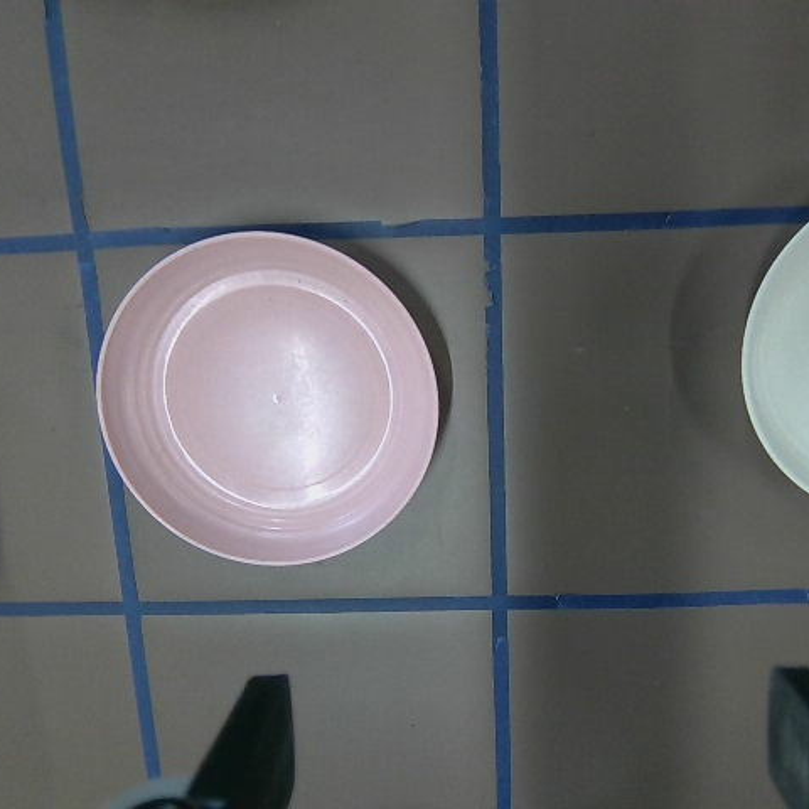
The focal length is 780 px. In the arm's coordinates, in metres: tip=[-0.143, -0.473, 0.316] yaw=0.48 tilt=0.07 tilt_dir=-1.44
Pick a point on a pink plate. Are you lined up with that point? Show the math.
Pink plate: at (267, 388)
Spot straight below the gripper: (501, 404)
Error right in the image ≈ -0.144 m
Error up in the image ≈ 0.013 m
Image right, in the arm's axes = (cos(yaw), sin(yaw)) = (cos(0.48), sin(0.48)) = (0.887, 0.462)
Image up, in the arm's axes = (-sin(yaw), cos(yaw)) = (-0.462, 0.887)
Move = error right * image right + error up * image up = -0.144 * (0.887, 0.462) + 0.013 * (-0.462, 0.887) = (-0.134, -0.055) m
New position = tip + move = (-0.143, -0.473) + (-0.134, -0.055) = (-0.277, -0.528) m
Distance to move = sqrt((-0.134)^2 + (-0.055)^2) = 0.145 m
Lined up (within 0.02 m)? 0.145 >= 0.02, so no
